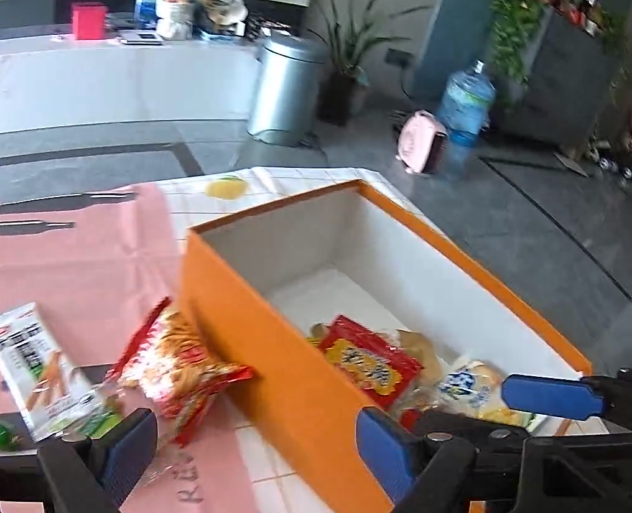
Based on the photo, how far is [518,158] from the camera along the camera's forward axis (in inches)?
105.11

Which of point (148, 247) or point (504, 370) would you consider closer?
point (504, 370)

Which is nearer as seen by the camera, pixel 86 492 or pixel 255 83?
pixel 86 492

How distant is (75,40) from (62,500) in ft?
5.817

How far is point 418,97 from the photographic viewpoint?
2.530 meters

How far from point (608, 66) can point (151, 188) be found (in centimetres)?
344.1

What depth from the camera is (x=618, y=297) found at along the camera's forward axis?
172.3 centimetres

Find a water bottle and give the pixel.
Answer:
(463, 105)

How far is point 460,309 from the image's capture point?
17.12 inches

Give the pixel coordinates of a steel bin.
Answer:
(284, 89)

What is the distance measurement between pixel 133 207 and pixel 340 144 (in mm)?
1495

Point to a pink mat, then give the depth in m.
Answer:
(55, 276), 0.398 m

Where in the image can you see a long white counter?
(6,78)

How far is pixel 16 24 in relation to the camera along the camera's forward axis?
1.354 m

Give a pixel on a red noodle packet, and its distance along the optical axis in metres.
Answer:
(185, 369), 0.303 metres

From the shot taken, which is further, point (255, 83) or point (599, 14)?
point (599, 14)

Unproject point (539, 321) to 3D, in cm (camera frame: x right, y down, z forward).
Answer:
(20.0, 5.3, 37.7)

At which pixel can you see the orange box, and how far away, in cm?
(284, 388), 29.8 cm

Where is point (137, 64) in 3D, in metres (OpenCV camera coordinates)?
(-0.613, -0.705, 1.483)

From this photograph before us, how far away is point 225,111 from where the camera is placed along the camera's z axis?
1.776 metres

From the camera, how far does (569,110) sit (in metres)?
2.782

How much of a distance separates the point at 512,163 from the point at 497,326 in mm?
2422

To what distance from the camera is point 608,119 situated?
3340 mm
